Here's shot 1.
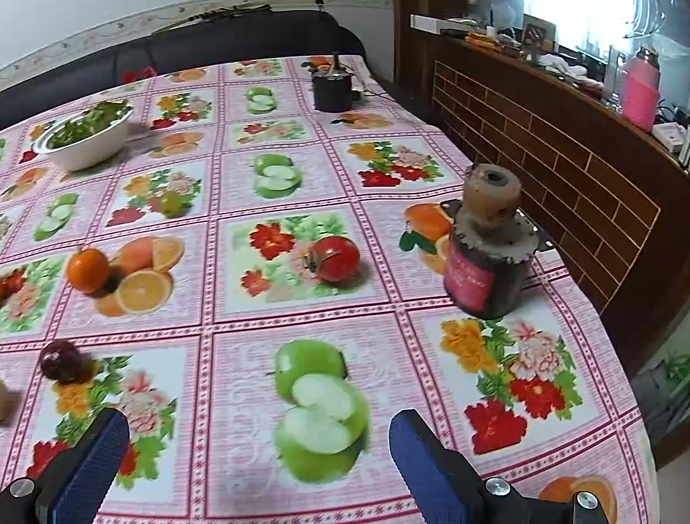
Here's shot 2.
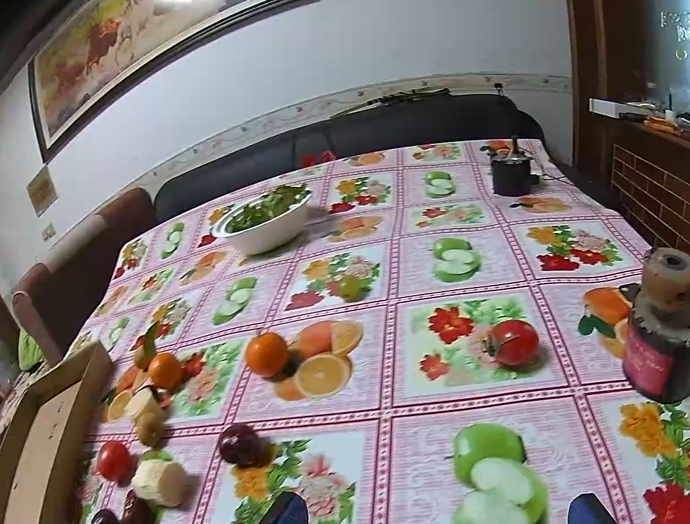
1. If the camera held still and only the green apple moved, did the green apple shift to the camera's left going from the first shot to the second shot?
no
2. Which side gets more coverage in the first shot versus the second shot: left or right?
right
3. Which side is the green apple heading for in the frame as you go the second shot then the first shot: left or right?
left
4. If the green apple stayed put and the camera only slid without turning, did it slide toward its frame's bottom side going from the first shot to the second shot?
no
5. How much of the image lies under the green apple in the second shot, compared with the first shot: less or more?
less
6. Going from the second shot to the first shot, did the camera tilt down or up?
down
